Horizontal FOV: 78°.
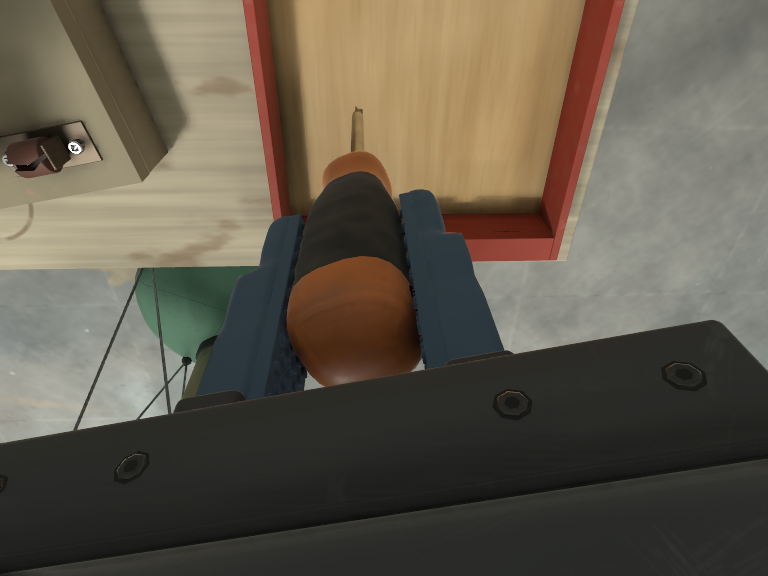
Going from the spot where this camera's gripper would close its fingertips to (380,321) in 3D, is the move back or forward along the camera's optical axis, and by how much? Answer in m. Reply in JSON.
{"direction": "back", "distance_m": 0.051}

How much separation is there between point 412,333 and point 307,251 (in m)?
0.035

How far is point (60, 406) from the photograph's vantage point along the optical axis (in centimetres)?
178.2

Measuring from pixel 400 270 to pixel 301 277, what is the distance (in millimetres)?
23

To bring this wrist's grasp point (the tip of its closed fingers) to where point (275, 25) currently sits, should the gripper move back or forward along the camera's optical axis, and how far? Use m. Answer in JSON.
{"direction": "forward", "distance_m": 0.237}

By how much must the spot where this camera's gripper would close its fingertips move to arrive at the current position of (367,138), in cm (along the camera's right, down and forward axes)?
(-0.7, -12.1, 29.4)

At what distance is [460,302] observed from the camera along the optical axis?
0.097 metres

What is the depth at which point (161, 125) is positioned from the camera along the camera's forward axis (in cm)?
43.9

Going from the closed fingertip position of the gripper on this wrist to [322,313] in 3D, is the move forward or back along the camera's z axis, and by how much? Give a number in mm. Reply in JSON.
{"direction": "back", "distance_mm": 50}

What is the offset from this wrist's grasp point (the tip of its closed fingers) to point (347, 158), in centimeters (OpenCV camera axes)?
(-0.5, -2.9, 2.1)

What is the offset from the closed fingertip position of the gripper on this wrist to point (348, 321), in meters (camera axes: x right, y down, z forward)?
(0.001, 0.025, -0.051)

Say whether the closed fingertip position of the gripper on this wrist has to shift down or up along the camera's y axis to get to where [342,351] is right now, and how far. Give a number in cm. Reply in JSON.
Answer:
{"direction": "down", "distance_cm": 3.2}

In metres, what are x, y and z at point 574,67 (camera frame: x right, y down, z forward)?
(0.163, -0.188, 0.409)

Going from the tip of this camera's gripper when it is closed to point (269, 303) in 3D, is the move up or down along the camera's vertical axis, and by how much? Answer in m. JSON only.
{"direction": "down", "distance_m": 0.022}

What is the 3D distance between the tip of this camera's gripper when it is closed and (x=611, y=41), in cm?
32.0

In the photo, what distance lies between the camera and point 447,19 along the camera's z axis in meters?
0.391

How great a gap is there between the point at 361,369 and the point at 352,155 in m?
0.094

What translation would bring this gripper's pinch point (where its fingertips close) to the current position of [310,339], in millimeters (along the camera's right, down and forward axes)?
(-7, 29, -49)

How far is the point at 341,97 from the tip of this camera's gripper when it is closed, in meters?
0.312

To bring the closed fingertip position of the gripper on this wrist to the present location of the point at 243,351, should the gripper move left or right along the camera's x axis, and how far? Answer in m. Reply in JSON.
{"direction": "left", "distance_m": 0.020}
